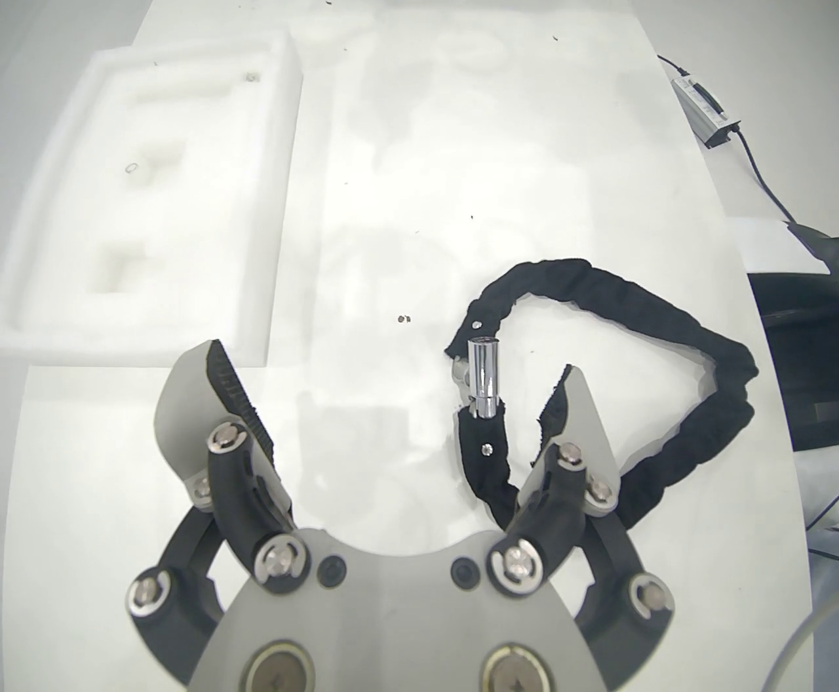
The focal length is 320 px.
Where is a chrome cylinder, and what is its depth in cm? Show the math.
Pixel: (482, 346)
Endpoints: (483, 337), (483, 417)
Apparent span = 417 - 337 = 80 px
Physical span ≈ 5.0 cm
Distance = focal length · physical span / apparent span = 320 · 5.0 / 80 = 20.0 cm
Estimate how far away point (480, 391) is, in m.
0.193
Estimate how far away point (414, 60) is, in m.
0.303
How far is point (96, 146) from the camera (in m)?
0.241
